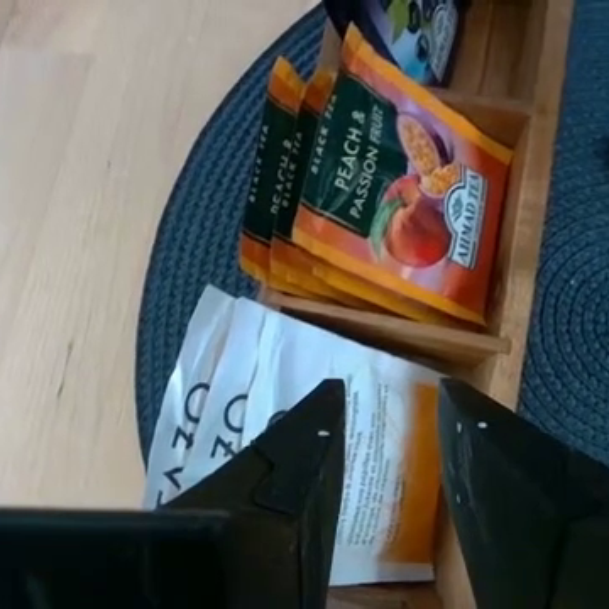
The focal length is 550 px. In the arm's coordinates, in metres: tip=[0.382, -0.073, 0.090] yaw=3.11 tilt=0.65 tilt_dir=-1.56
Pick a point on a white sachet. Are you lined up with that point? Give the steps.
White sachet: pixel (181, 413)
Spot straight below the gripper: (370, 426)
Offset right in the picture ~ -0.044 m
Offset up in the picture ~ 0.001 m
Picture right, in the arm's axes = (cos(yaw), sin(yaw)) = (cos(3.11), sin(3.11)) = (-1.000, 0.032)
Picture up, in the arm's axes = (-sin(yaw), cos(yaw)) = (-0.032, -1.000)
Move = offset right * picture right + offset up * picture up = -0.044 * (-1.000, 0.032) + 0.001 * (-0.032, -1.000) = (0.044, -0.002) m
Goal = tip + move = (0.382, -0.073) + (0.044, -0.002) = (0.426, -0.075) m
Length of the move = sqrt(0.044**2 + (-0.002)**2) = 0.044 m
Lined up (within 0.02 m)? 0.044 >= 0.02, so no
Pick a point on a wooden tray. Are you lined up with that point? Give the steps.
Wooden tray: pixel (486, 78)
Spot straight below the gripper: (370, 426)
Offset right in the picture ~ 0.052 m
Offset up in the picture ~ 0.140 m
Picture right, in the arm's axes = (cos(yaw), sin(yaw)) = (cos(3.11), sin(3.11)) = (-1.000, 0.032)
Picture up, in the arm's axes = (-sin(yaw), cos(yaw)) = (-0.032, -1.000)
Move = offset right * picture right + offset up * picture up = 0.052 * (-1.000, 0.032) + 0.140 * (-0.032, -1.000) = (-0.056, -0.138) m
Goal = tip + move = (0.382, -0.073) + (-0.056, -0.138) = (0.326, -0.211) m
Length of the move = sqrt((-0.056)**2 + (-0.138)**2) = 0.149 m
Lined up (within 0.02 m)? 0.149 >= 0.02, so no
